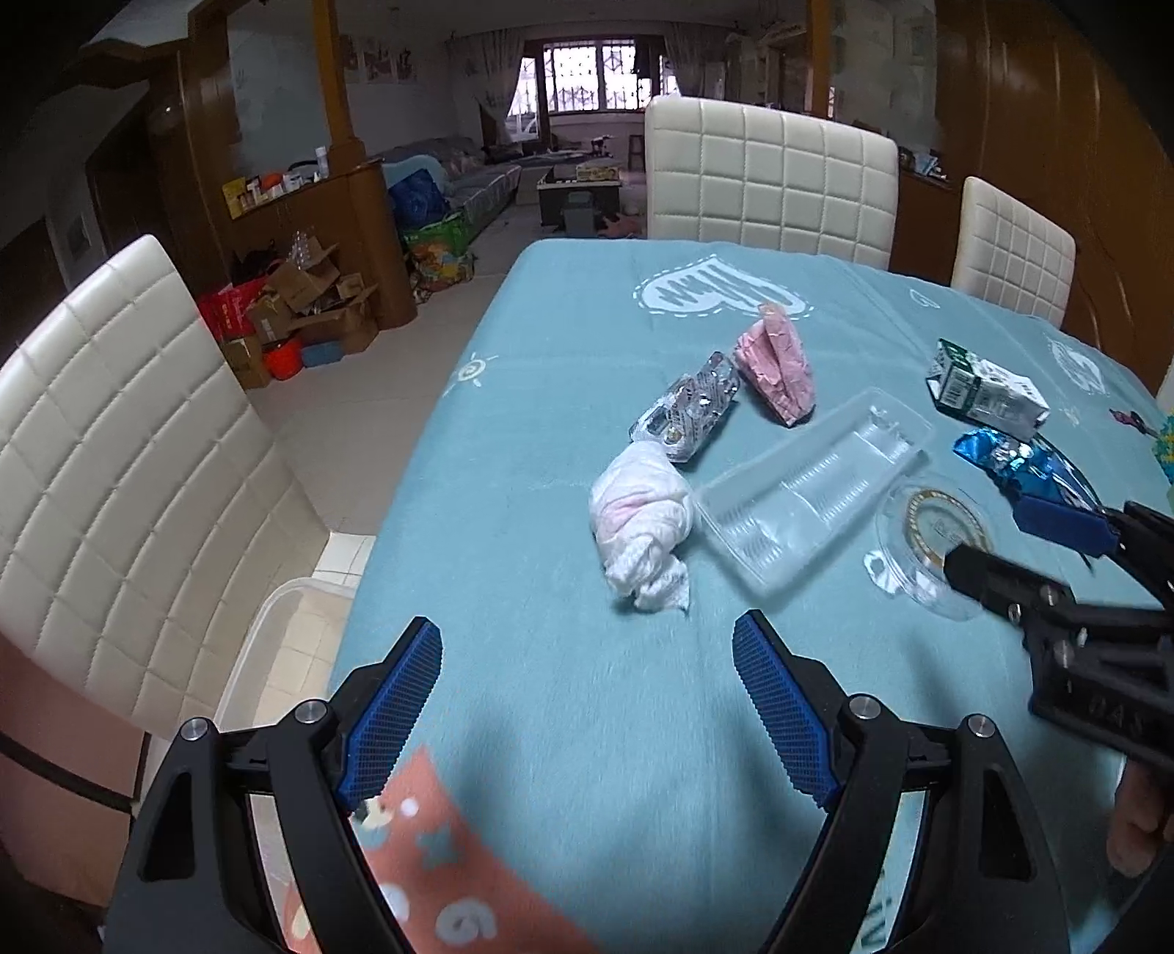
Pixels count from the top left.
Operator: If each object's y is its pixel distance from the top edge of the image, which is nearer zero, the pink wrapper or the white tissue?
Robot: the pink wrapper
Operator: To centre the pink wrapper in the photo, should the camera be panned left or right?
Robot: right
Operator: Scanning the photo bottom row first and moving up, which gets encountered earlier, the pink wrapper or the white tissue?
Robot: the white tissue
Operator: Which way should the pink wrapper slide to get farther from the centre of the photo, left or right?
Robot: right
